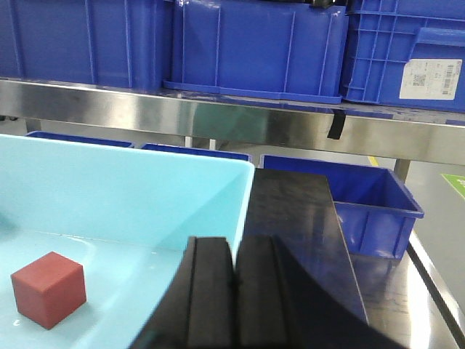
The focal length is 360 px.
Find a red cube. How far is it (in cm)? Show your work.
Position in the image: (49, 289)
Endpoints: (34, 261), (67, 316)
Apparent span = sqrt((67 - 34)^2 + (316 - 261)^2) = 64 px
True span ≈ 4.7 cm
Depth = focal length * true span / apparent span = 360 * 4.7 / 64 = 26.4 cm
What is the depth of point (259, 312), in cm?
7.7
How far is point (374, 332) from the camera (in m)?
0.07
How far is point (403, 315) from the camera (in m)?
0.87
